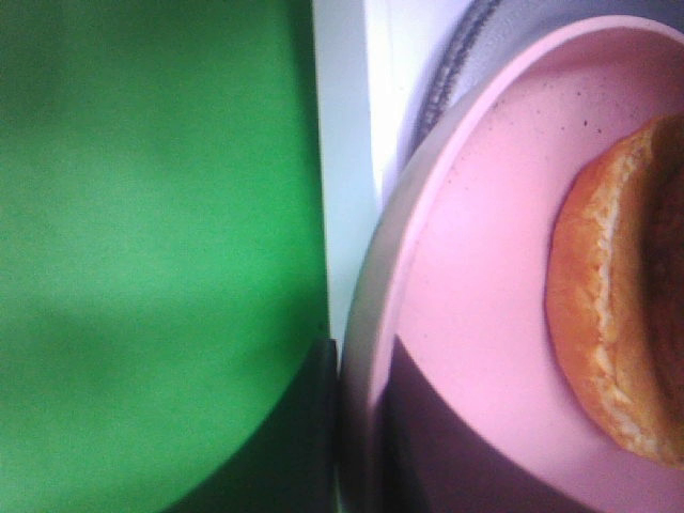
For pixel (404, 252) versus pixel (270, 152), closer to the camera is pixel (404, 252).
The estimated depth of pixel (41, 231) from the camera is 14 centimeters.
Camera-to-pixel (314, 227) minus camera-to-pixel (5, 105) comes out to 5 centimeters.
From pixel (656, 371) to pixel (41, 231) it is 18 centimeters.
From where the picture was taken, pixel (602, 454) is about 17 centimeters away.
